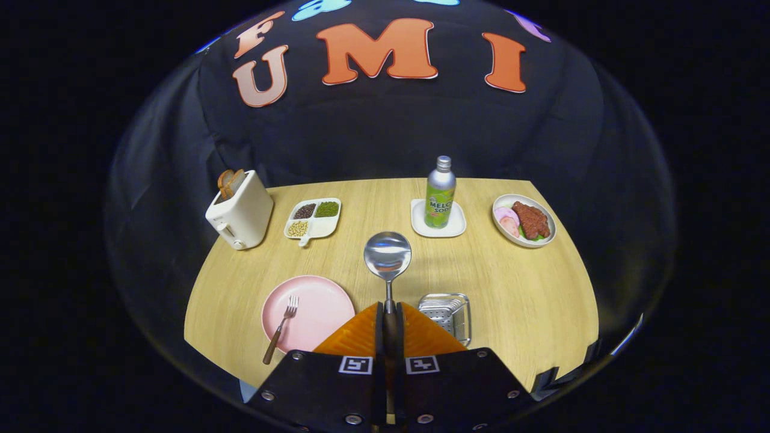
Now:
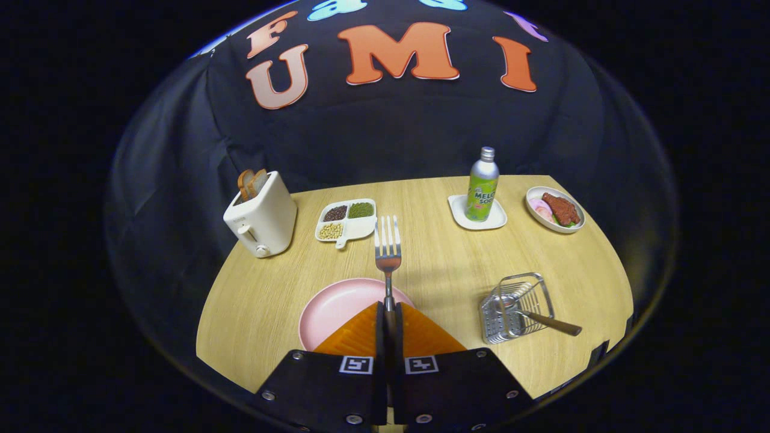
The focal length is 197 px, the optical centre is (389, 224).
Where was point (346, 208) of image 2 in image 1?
[315, 206]
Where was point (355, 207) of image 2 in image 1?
[322, 206]
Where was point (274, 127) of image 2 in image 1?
[257, 123]
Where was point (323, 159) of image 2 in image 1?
[303, 154]
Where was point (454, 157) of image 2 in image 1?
[428, 158]
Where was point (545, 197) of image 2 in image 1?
[515, 206]
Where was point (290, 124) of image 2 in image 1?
[272, 121]
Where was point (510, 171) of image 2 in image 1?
[488, 173]
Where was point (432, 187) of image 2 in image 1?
[400, 189]
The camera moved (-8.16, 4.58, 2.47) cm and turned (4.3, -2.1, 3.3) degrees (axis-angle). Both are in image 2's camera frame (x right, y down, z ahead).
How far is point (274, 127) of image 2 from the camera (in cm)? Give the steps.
In image 1: (257, 123)
Lens distortion: too large to triangulate
Depth by eye ≈ 59.4 cm
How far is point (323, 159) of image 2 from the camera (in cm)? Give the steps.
In image 1: (303, 154)
Lens distortion: too large to triangulate
Depth by eye ≈ 71.2 cm
